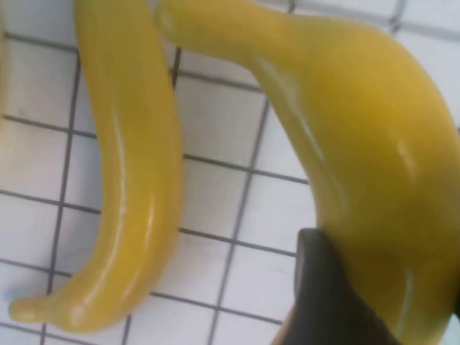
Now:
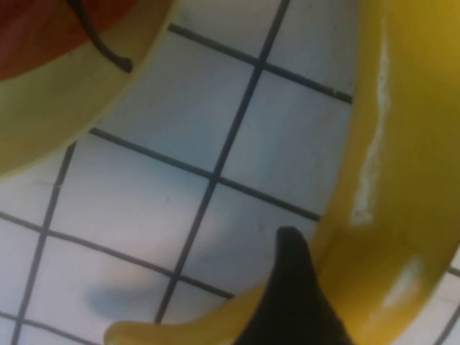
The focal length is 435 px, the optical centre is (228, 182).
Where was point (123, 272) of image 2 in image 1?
[19, 275]
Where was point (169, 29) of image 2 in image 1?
[14, 122]
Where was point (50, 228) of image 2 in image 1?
out of view
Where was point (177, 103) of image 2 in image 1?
[28, 163]
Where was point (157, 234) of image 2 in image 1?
[34, 246]
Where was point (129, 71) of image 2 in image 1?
out of view
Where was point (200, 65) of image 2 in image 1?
[36, 138]
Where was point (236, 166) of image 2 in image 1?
[72, 194]
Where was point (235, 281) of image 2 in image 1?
hidden
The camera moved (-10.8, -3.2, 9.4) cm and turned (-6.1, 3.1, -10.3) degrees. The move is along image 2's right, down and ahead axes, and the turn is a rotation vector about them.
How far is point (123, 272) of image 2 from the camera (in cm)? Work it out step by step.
Match in image 1: (19, 275)
Lens distortion: small
With the camera's turn undone = (19, 275) rotated by (6.1, -3.1, 10.3) degrees = (-17, 188)
Shift in x = -17 − 123 = -140 px
Pixels from centre = -17 − 228 = -245 px
Depth = (focal length × move right − pixels from centre × move ahead) / shift = (435 × (-10.8) − (-245) × 9.4) / (-140) = (-4698 − (-2303)) / (-140) = -2395 / (-140) = 17.1 cm
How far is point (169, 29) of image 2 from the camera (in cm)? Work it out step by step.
Match in image 1: (14, 122)
Lens distortion: small
With the camera's turn undone = (14, 122) rotated by (6.1, -3.1, 10.3) degrees = (-3, 30)
Shift in x = -3 − 169 = -172 px
Pixels from centre = -3 − 228 = -231 px
Depth = (focal length × move right − pixels from centre × move ahead) / shift = (435 × (-10.8) − (-231) × 9.4) / (-172) = (-4698 − (-2171.4)) / (-172) = -2526.6 / (-172) = 14.7 cm
